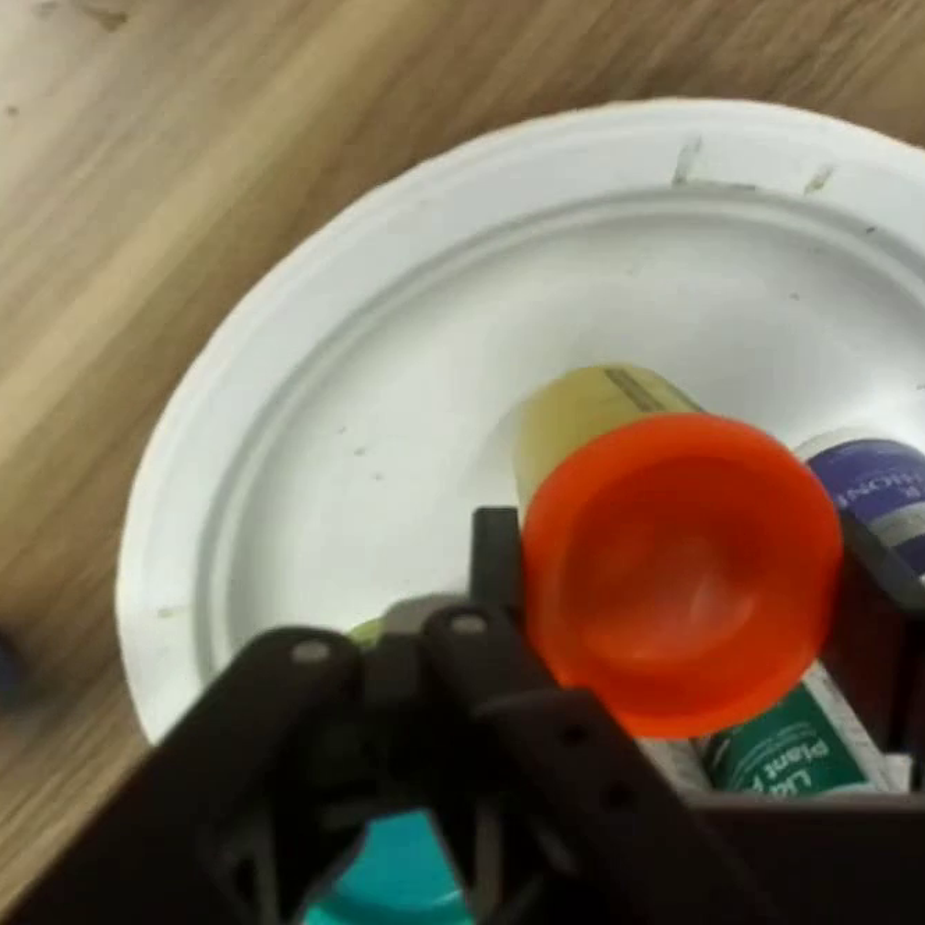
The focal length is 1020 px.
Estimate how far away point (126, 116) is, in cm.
18.8
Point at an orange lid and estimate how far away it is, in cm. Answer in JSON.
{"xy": [683, 530], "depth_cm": 14.9}
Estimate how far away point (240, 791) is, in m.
0.094
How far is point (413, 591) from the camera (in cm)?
23.8
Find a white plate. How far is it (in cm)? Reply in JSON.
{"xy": [733, 244], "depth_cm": 20.3}
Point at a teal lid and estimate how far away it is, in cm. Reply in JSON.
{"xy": [399, 885], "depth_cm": 26.2}
